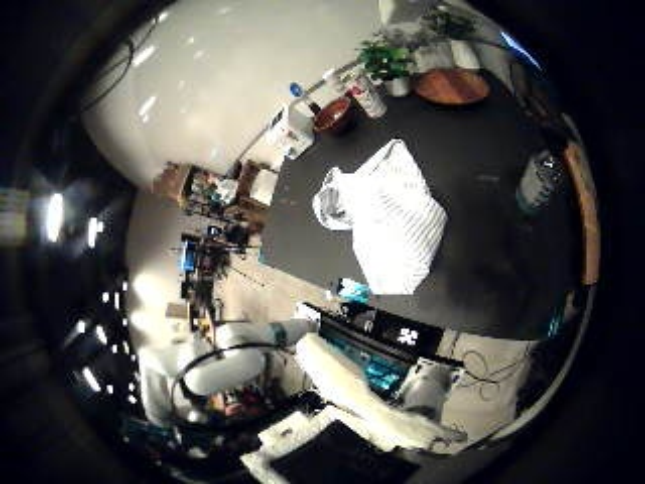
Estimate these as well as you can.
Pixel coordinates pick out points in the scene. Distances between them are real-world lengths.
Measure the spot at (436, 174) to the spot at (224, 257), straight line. 522.4cm
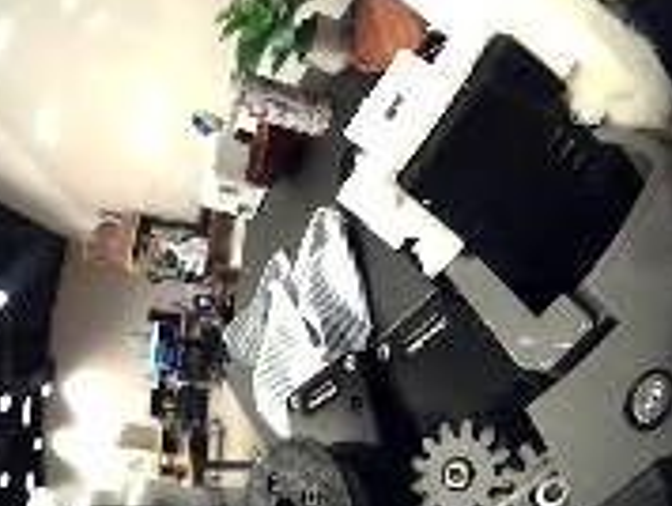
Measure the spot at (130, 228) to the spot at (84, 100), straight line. 171.9cm
